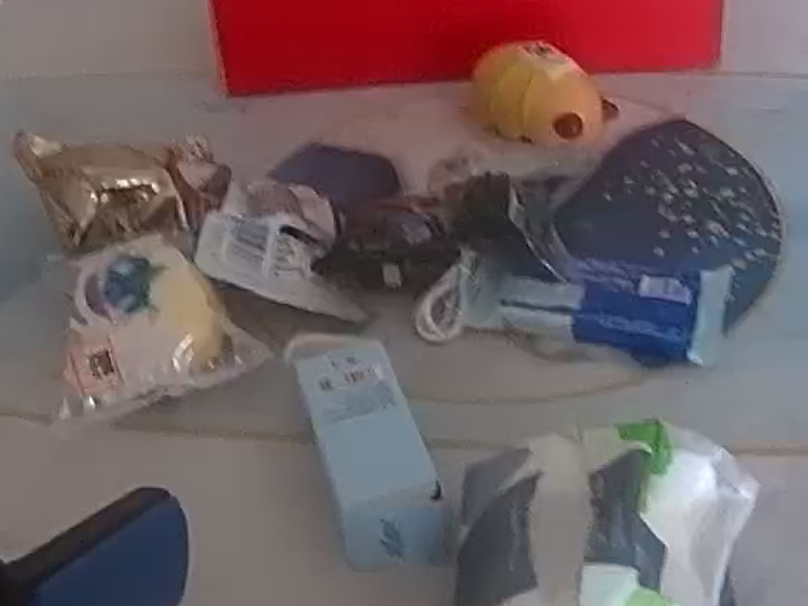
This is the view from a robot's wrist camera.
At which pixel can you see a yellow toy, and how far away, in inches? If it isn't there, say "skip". [537, 95], 19 inches
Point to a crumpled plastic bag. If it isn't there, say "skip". [605, 603]
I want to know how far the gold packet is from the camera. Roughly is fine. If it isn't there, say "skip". approximately 17 inches
